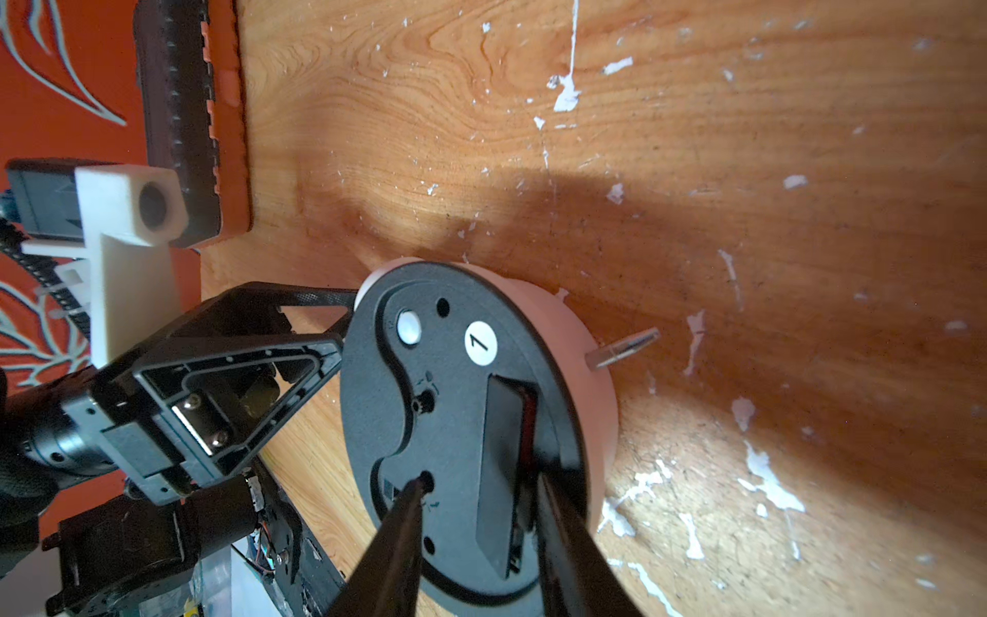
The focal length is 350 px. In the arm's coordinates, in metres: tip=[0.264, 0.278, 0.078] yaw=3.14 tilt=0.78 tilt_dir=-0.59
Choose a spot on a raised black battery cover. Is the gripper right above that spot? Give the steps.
Raised black battery cover: at (503, 460)
Where the gripper would land: (505, 482)
Offset right in the picture ≈ -0.001 m
Offset up in the picture ≈ 0.006 m
Picture right, in the arm's axes = (cos(yaw), sin(yaw)) = (cos(3.14), sin(3.14)) = (-1.000, 0.002)
Picture up, in the arm's axes = (-sin(yaw), cos(yaw)) = (-0.002, -1.000)
Move = offset right × picture right + offset up × picture up = -0.001 × (-1.000, 0.002) + 0.006 × (-0.002, -1.000) = (0.001, -0.006) m
New position = tip + move = (0.264, 0.278) + (0.001, -0.006) = (0.265, 0.272) m
Distance to move = √(0.001² + (-0.006)²) = 0.006 m
Lined up (within 0.02 m)? 0.006 < 0.02, so yes
